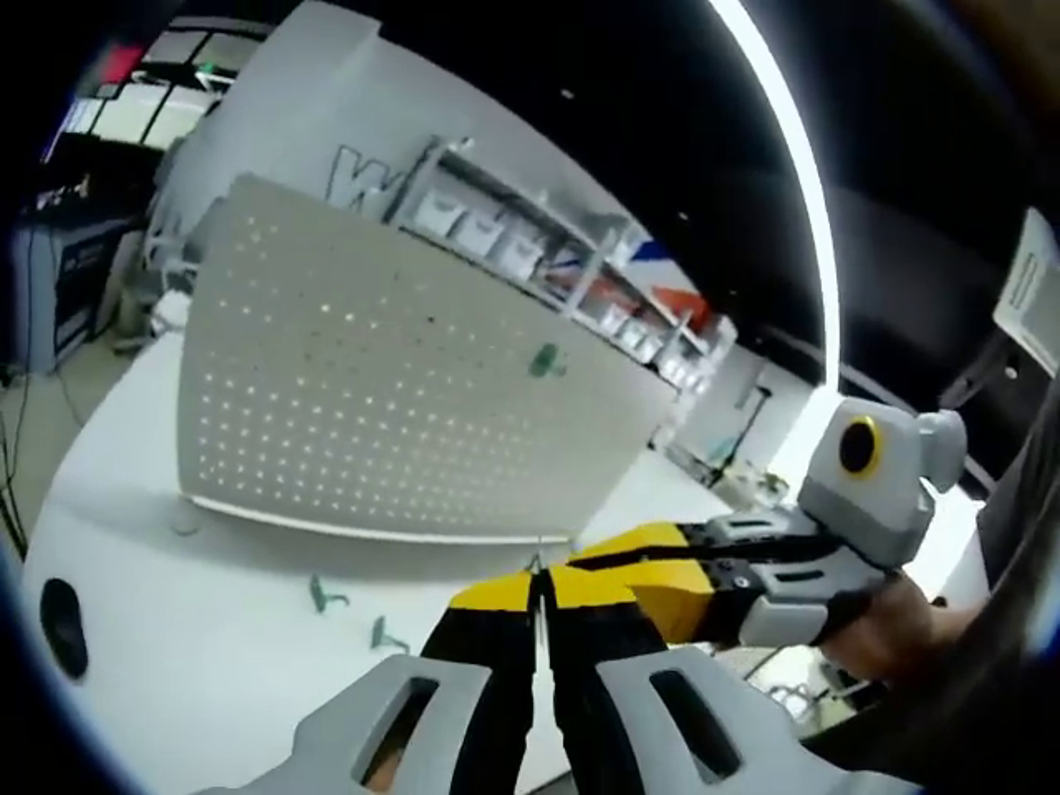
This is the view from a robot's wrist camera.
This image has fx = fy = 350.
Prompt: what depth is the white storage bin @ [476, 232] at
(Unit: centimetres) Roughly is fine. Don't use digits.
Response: two hundred five centimetres

